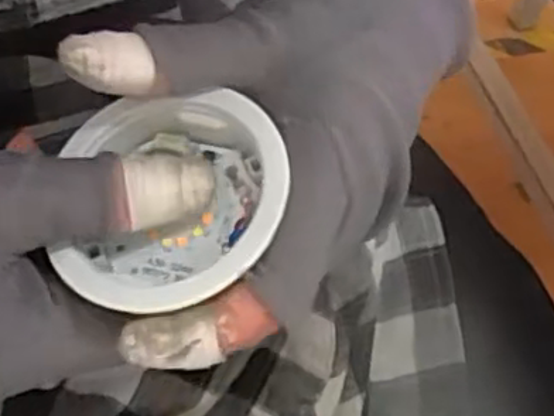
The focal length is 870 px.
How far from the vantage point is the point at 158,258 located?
0.26m

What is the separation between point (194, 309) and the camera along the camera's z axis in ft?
0.77

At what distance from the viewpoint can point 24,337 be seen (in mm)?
234

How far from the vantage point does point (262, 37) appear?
264 millimetres

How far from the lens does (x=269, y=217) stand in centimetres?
24.1

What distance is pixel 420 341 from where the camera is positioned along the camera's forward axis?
462mm

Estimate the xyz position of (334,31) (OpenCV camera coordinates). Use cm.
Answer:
(1.8, -5.5, 26.6)

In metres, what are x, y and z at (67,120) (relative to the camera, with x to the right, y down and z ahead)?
(-0.081, -0.034, 0.333)

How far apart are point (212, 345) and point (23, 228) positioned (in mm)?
58

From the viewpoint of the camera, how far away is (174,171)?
25.2 cm

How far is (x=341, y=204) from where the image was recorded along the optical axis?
0.25 metres

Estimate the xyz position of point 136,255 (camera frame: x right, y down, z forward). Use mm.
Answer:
(-42, 14, 262)

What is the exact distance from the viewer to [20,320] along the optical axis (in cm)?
23.3
